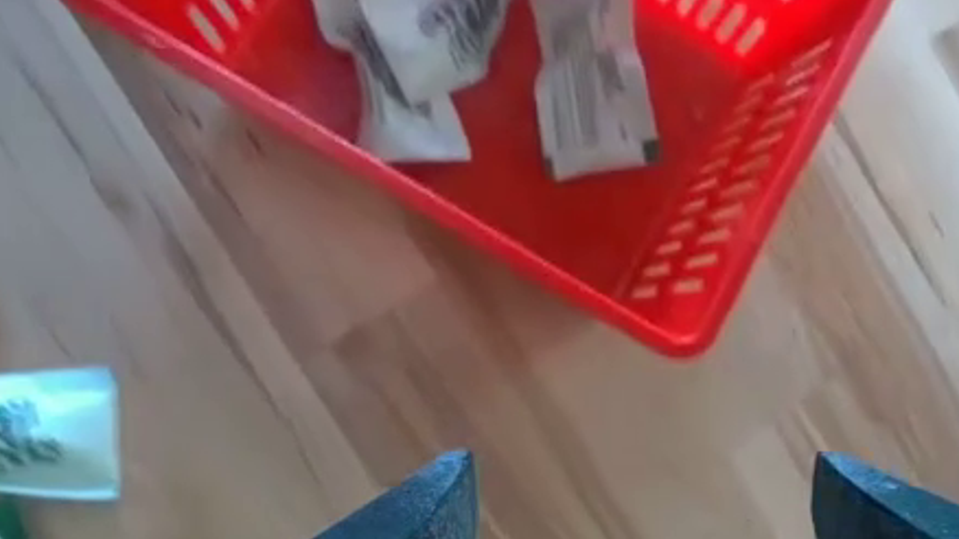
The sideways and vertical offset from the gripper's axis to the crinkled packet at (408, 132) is 5.8 cm to the left and 4.6 cm up.
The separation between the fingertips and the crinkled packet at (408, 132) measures 12.6 cm.
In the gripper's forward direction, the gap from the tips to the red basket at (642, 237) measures 11.1 cm.
